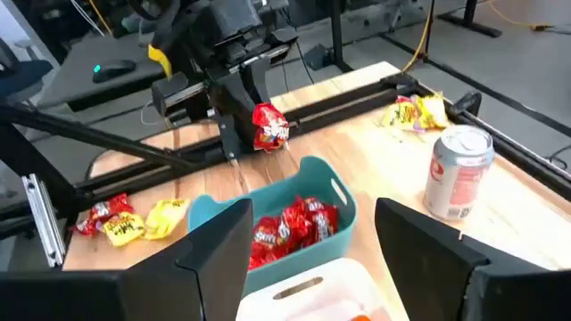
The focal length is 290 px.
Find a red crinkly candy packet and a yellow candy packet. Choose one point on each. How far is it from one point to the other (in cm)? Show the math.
Red crinkly candy packet: at (268, 119), depth: about 32.8 cm
Yellow candy packet: at (167, 213), depth: about 48.4 cm
Offset in the image plane: about 22.7 cm
Depth offset = 48.4 - 32.8 = 15.6 cm
Straight-line distance = sqrt(offset in the image plane^2 + depth offset^2) = sqrt(22.7^2 + 15.6^2) = 27.5 cm
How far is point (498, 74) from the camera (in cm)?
206.3
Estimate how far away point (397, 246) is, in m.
0.088
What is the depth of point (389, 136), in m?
0.554
